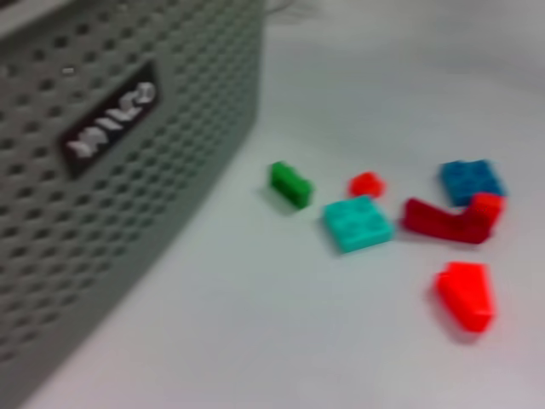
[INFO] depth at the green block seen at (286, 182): 318 mm
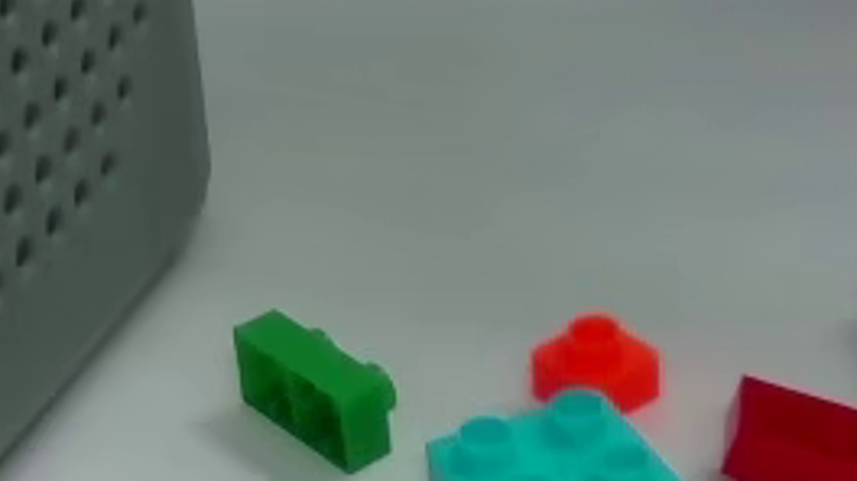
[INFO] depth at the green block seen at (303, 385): 334 mm
